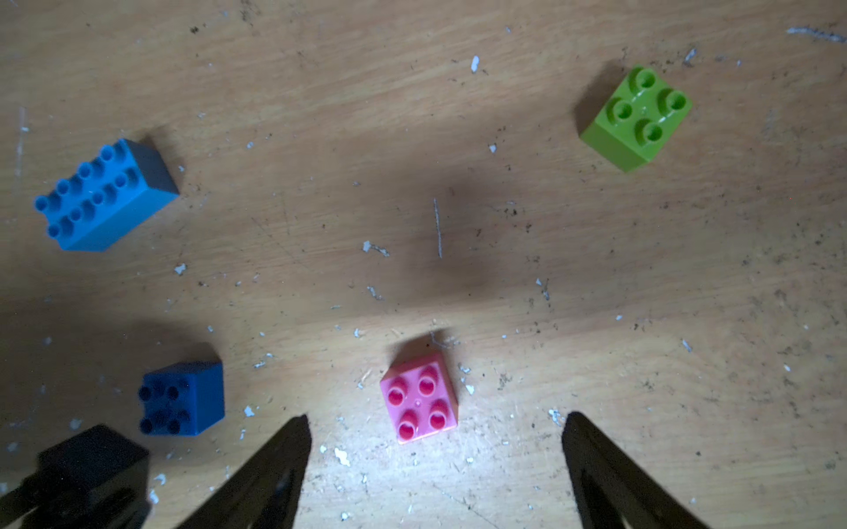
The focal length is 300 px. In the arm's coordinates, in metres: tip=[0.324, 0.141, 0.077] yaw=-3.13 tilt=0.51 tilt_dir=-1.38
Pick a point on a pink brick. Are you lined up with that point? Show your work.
Pink brick: pixel (416, 384)
Where the gripper would land: (439, 377)
Gap right in the image: about -0.012 m
Gap up in the image: about -0.004 m
Image right, in the arm's axes = (cos(yaw), sin(yaw)) = (cos(-3.13), sin(-3.13)) = (-1.000, -0.012)
Image up, in the arm's axes = (-sin(yaw), cos(yaw)) = (0.012, -1.000)
Move = gap right * image right + gap up * image up = -0.012 * (-1.000, -0.012) + (-0.004) * (0.012, -1.000) = (0.012, 0.004) m
Target = tip + move = (0.324, 0.141) + (0.012, 0.004) = (0.336, 0.145) m
Length of the move = sqrt(0.012^2 + 0.004^2) = 0.013 m
Lined up (within 0.02 m)? 0.013 < 0.02, so yes
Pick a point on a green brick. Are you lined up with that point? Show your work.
Green brick: pixel (636, 122)
Where the gripper would land: (439, 377)
Gap right in the image: about 0.091 m
Gap up in the image: about 0.113 m
Image right, in the arm's axes = (cos(yaw), sin(yaw)) = (cos(-3.13), sin(-3.13)) = (-1.000, -0.012)
Image up, in the arm's axes = (-sin(yaw), cos(yaw)) = (0.012, -1.000)
Move = gap right * image right + gap up * image up = 0.091 * (-1.000, -0.012) + 0.113 * (0.012, -1.000) = (-0.090, -0.114) m
Target = tip + move = (0.324, 0.141) + (-0.090, -0.114) = (0.234, 0.027) m
Length of the move = sqrt((-0.090)^2 + (-0.114)^2) = 0.145 m
Lined up (within 0.02 m)? 0.145 >= 0.02, so no
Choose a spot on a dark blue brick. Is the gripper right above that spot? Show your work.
Dark blue brick: pixel (181, 393)
Where the gripper would land: (439, 377)
Gap right in the image: about -0.139 m
Gap up in the image: about -0.013 m
Image right, in the arm's axes = (cos(yaw), sin(yaw)) = (cos(-3.13), sin(-3.13)) = (-1.000, -0.012)
Image up, in the arm's axes = (-sin(yaw), cos(yaw)) = (0.012, -1.000)
Move = gap right * image right + gap up * image up = -0.139 * (-1.000, -0.012) + (-0.013) * (0.012, -1.000) = (0.139, 0.015) m
Target = tip + move = (0.324, 0.141) + (0.139, 0.015) = (0.463, 0.156) m
Length of the move = sqrt(0.139^2 + 0.015^2) = 0.140 m
Lined up (within 0.02 m)? 0.140 >= 0.02, so no
